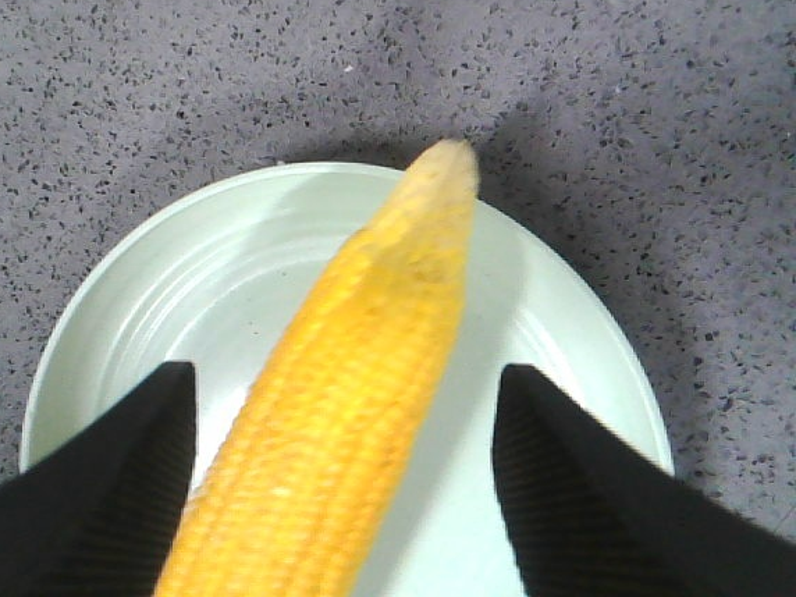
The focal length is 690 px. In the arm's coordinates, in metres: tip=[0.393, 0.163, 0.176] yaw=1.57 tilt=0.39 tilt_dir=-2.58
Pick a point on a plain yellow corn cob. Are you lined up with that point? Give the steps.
Plain yellow corn cob: at (281, 521)
Where the gripper would land: (379, 372)
Offset right in the picture ≈ -0.021 m
Offset up in the picture ≈ -0.033 m
Picture right, in the arm's axes = (cos(yaw), sin(yaw)) = (cos(1.57), sin(1.57)) = (0.001, 1.000)
Picture up, in the arm's axes = (-sin(yaw), cos(yaw)) = (-1.000, 0.001)
Move = offset right * picture right + offset up * picture up = -0.021 * (0.001, 1.000) + (-0.033) * (-1.000, 0.001) = (0.033, -0.021) m
Target = tip + move = (0.393, 0.163) + (0.033, -0.021) = (0.426, 0.142) m
Length of the move = sqrt(0.033^2 + (-0.021)^2) = 0.039 m
Lined up (within 0.02 m)? 0.039 >= 0.02, so no
